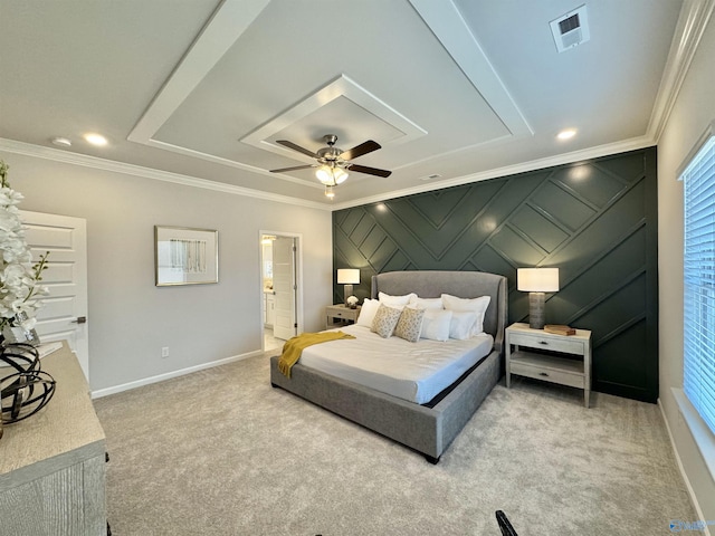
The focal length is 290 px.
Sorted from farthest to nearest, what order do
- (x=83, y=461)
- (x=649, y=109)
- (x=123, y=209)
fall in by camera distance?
(x=123, y=209) → (x=649, y=109) → (x=83, y=461)

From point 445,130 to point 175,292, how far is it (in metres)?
3.79

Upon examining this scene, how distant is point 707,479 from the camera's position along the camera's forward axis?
1.48 m

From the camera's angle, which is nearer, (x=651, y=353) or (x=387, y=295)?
(x=651, y=353)

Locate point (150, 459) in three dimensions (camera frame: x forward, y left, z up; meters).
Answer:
(2.21, 1.56, -1.44)

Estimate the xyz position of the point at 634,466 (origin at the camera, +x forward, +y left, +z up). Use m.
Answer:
(2.05, -1.93, -1.38)

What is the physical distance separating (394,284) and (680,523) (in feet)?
11.9

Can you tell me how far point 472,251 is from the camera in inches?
164

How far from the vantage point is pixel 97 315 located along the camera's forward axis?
3291 mm

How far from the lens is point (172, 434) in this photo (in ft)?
8.30

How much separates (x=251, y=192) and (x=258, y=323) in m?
2.08

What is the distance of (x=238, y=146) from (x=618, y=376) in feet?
15.4

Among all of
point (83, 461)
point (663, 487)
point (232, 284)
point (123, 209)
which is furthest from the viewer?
point (232, 284)

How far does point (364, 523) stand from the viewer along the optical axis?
5.48 ft

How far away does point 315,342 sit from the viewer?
11.0 feet

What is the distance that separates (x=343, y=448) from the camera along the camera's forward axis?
232 centimetres

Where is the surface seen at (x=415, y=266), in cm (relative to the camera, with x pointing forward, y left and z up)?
(478, -94, 3)

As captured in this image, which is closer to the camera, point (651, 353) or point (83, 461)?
point (83, 461)

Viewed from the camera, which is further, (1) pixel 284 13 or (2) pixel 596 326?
(2) pixel 596 326

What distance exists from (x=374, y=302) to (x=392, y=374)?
6.37 ft

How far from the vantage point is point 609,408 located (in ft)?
9.43

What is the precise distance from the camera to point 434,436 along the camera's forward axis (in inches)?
82.9

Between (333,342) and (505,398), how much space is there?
6.34ft
